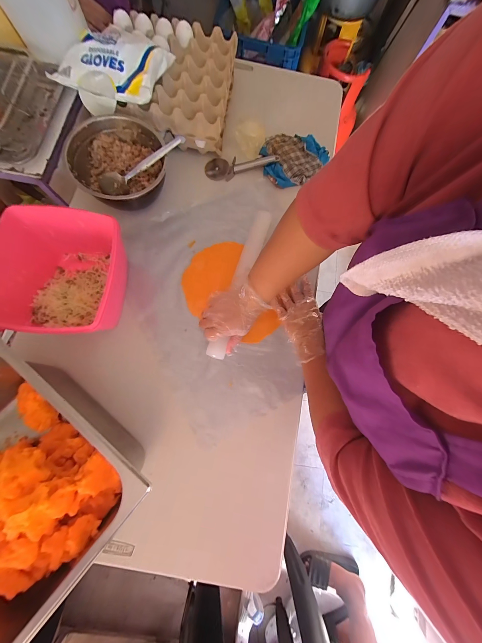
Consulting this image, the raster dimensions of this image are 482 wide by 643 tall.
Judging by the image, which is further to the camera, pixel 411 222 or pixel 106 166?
pixel 106 166

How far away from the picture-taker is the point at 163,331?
1.587ft

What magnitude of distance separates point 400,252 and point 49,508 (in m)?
0.461

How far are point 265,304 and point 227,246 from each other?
20.0cm

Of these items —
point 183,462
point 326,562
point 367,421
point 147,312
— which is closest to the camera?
point 367,421

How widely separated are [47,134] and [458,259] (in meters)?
0.727

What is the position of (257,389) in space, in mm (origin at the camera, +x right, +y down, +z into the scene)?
(33, 140, 464)

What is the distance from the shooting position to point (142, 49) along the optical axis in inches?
17.65

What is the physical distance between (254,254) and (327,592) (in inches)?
57.26

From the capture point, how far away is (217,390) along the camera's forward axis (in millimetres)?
463

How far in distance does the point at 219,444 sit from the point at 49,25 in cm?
86.1

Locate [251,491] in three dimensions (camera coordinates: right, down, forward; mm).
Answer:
(22, 334, 444)

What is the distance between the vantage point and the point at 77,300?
42.7 centimetres

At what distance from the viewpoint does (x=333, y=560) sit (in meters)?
1.029

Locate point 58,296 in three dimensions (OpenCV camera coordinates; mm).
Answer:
(-347, -48, 429)

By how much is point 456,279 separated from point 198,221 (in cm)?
52.6

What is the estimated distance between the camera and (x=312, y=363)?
0.380 metres

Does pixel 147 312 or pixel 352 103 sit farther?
pixel 352 103

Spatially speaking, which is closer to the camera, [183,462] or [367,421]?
[367,421]

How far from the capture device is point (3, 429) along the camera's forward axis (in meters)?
0.414

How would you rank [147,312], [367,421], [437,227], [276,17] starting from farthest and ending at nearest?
[276,17] > [147,312] > [367,421] > [437,227]

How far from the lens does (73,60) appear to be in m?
0.465

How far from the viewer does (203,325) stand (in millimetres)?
446
